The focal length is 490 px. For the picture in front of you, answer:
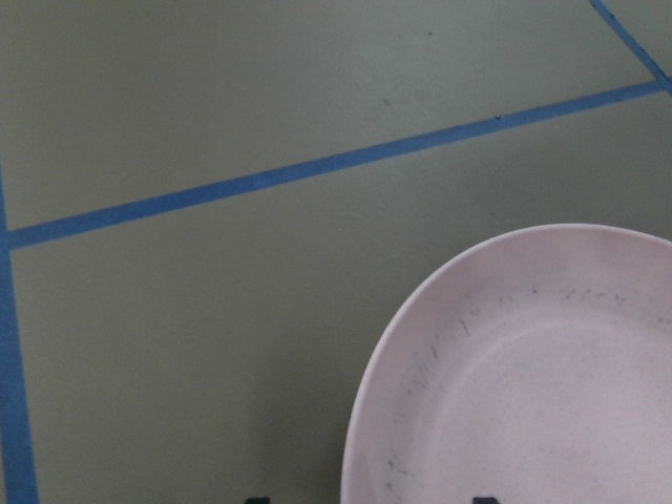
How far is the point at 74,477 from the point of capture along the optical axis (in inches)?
6.97

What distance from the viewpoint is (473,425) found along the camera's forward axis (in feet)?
0.65

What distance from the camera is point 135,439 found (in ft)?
0.61

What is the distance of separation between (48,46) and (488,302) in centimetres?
26.9

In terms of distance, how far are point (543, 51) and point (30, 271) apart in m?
0.32

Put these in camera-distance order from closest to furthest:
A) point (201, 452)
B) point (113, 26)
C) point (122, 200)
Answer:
point (201, 452)
point (122, 200)
point (113, 26)

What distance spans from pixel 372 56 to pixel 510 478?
23.9cm

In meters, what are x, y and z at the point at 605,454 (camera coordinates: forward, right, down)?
(0.201, 0.111, 0.082)

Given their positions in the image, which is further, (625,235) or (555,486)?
(625,235)

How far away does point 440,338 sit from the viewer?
0.656 feet

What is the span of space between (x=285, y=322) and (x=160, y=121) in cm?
12.8

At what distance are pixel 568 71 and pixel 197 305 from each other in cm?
27.2

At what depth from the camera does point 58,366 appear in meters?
0.19

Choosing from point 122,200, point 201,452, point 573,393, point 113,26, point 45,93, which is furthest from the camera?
point 113,26

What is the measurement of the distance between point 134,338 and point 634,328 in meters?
0.22

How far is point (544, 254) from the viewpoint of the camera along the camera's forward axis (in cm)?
21.5

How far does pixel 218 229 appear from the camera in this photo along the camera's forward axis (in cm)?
23.1

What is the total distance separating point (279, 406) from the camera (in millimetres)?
198

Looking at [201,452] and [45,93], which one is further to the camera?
[45,93]

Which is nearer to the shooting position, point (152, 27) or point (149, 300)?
point (149, 300)

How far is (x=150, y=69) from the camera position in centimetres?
27.0

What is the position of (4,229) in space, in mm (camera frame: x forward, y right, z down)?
(217, -148, -11)

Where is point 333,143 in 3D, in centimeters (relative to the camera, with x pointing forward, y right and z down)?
(26.3, -0.2, -6.0)
